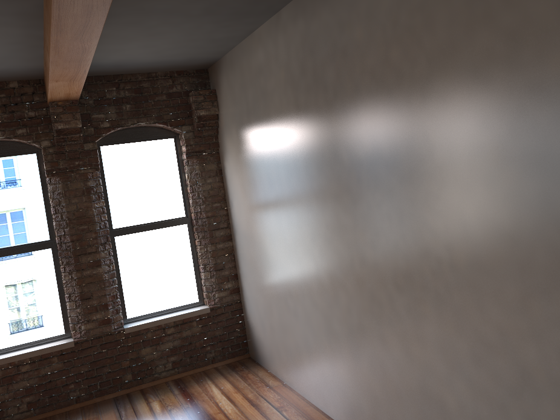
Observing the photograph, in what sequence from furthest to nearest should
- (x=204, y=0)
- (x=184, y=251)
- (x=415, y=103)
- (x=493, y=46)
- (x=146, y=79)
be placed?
(x=184, y=251), (x=146, y=79), (x=204, y=0), (x=415, y=103), (x=493, y=46)

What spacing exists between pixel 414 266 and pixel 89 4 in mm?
2309

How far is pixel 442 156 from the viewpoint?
280cm

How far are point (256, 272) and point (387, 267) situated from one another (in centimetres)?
247

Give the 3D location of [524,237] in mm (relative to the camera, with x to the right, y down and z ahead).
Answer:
(1097, 124, 2413)

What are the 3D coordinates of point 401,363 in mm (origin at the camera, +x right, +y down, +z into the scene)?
(780, 986, 3496)

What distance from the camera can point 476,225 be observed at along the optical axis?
2668 mm

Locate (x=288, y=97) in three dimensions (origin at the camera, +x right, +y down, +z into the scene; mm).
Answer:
(67, -919, 4337)

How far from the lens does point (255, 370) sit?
5934 mm

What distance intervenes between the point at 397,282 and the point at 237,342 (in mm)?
3365

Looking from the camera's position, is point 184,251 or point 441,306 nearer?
point 441,306

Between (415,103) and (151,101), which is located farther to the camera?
(151,101)

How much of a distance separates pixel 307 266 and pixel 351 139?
1.37 metres

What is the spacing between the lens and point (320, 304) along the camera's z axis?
174 inches

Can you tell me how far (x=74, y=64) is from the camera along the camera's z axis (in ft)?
12.9

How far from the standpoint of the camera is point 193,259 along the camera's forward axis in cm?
626

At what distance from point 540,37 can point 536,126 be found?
363 millimetres

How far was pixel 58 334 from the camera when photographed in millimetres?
5700

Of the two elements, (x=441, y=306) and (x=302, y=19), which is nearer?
(x=441, y=306)

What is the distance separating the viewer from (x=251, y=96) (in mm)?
5042

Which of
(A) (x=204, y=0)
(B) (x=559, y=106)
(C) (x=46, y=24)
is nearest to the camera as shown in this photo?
(B) (x=559, y=106)

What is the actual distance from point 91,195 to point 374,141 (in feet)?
11.4

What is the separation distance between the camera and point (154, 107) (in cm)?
585
